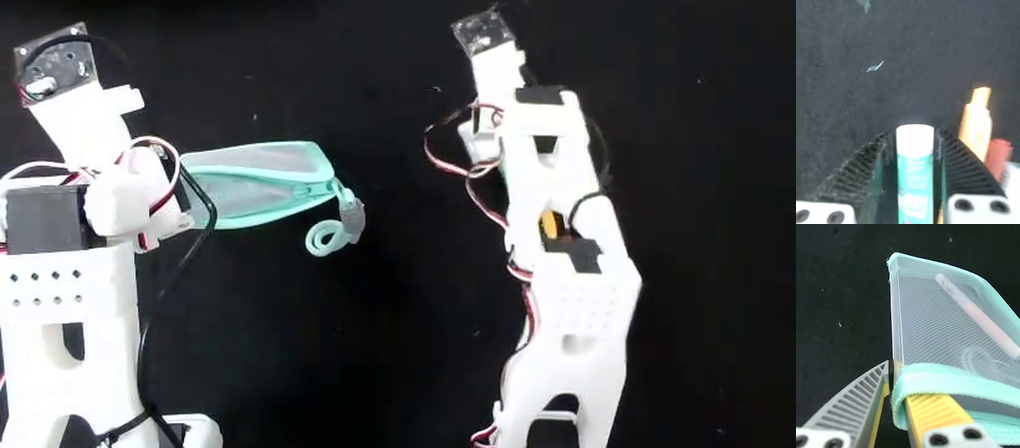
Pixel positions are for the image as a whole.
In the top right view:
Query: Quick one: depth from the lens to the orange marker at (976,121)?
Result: around 12.1 cm
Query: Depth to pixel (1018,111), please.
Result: around 12.9 cm
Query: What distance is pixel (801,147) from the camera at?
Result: around 12.1 cm
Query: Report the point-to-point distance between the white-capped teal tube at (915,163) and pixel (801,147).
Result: around 6.5 cm
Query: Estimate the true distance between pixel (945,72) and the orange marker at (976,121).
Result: around 3.3 cm
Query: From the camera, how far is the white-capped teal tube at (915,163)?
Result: around 11.6 cm
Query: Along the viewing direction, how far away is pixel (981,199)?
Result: around 7.8 cm
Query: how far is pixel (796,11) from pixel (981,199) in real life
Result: around 12.4 cm
